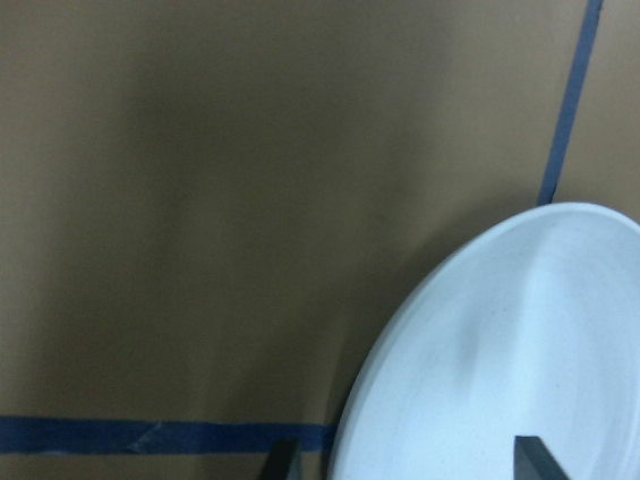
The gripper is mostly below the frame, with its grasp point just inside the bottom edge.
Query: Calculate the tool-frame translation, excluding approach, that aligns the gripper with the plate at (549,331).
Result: 6.8 centimeters right / 2.4 centimeters up
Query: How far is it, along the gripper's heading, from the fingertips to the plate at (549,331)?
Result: 7.4 centimeters
